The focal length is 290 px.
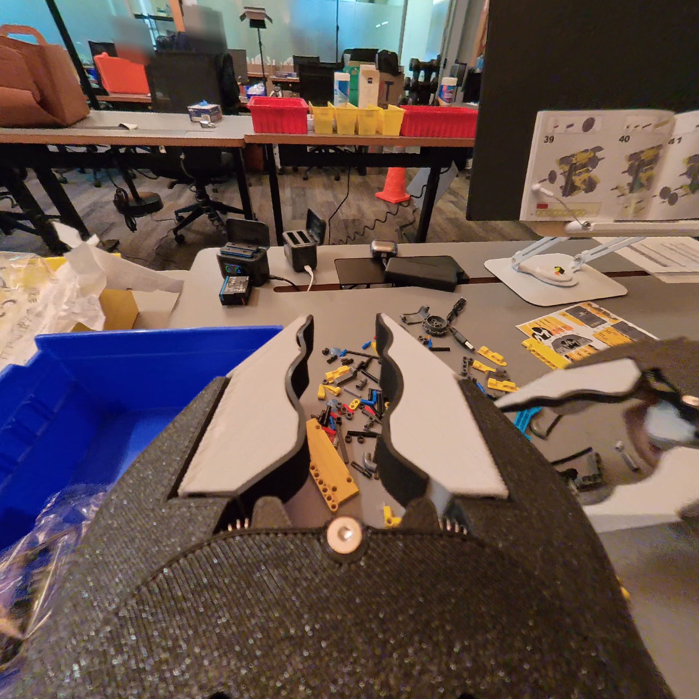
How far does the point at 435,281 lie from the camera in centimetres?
52.3

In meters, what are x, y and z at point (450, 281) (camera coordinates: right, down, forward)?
(0.179, -0.120, 0.516)

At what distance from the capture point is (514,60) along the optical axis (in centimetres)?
34.6

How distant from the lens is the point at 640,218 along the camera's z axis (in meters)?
0.422

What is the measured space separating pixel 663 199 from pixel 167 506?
0.640 meters

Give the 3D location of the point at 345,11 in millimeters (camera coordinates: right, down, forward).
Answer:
(-66, -5330, 4619)

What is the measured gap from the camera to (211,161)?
4.707 feet

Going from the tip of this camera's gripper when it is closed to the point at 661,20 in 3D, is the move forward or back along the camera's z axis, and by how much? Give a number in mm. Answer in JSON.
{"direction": "forward", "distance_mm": 189}

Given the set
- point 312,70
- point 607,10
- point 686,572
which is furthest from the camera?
point 312,70

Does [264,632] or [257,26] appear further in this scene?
[257,26]

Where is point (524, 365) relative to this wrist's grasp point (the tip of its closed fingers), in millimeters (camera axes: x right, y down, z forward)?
(242, 36, 253)

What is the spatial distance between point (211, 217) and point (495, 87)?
2.353 m

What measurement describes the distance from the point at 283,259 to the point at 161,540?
1.901ft

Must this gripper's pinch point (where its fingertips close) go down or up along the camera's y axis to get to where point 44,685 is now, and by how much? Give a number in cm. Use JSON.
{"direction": "down", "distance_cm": 6.0}

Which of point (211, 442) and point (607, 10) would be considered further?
point (607, 10)

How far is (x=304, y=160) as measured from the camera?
1484 mm

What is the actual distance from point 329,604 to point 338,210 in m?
3.152

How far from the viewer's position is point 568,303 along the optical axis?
521 millimetres

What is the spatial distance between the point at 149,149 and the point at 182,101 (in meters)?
0.966

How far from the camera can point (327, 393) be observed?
0.353m

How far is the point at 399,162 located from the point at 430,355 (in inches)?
71.24

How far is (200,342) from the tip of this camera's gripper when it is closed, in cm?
18.9

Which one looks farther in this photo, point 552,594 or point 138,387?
point 138,387

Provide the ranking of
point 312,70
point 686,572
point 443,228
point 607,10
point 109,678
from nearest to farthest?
point 109,678, point 686,572, point 607,10, point 443,228, point 312,70

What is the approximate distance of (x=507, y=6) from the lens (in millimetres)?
328

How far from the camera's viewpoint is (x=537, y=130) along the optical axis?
372mm

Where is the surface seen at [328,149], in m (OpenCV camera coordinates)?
(-0.111, -1.039, 1.523)
